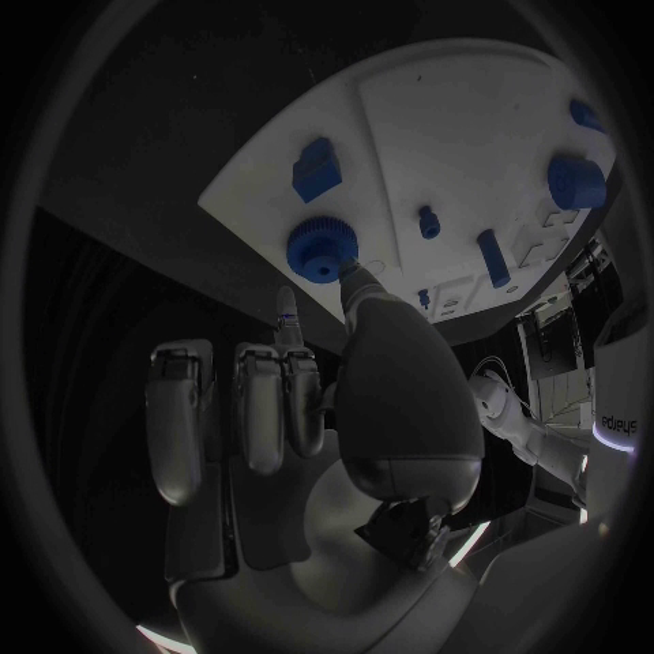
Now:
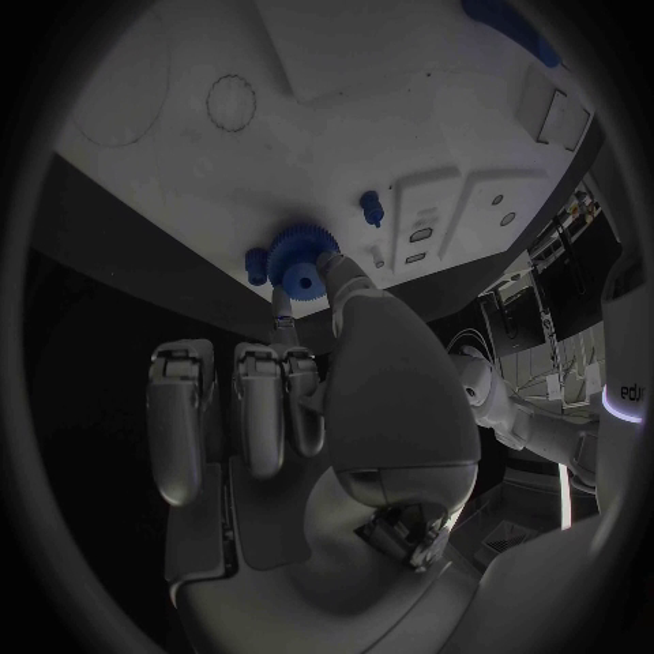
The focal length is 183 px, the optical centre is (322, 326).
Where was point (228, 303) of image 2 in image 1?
[325, 330]
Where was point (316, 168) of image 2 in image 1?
[401, 284]
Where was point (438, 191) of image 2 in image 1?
[460, 288]
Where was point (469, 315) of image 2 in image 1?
[506, 336]
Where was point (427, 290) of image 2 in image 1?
[458, 324]
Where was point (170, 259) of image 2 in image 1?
[307, 309]
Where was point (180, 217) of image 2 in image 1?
[327, 296]
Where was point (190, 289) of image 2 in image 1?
[306, 322]
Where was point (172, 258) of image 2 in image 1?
[308, 309]
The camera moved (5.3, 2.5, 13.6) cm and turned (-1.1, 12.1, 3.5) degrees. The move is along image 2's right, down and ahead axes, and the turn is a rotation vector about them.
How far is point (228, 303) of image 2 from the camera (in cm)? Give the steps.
Same point in image 1: (325, 330)
Lens distortion: too large to triangulate
Estimated depth ≈ 21.6 cm
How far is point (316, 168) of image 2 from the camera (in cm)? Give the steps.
Same point in image 1: (401, 284)
Lens distortion: too large to triangulate
Estimated depth ≈ 9.5 cm
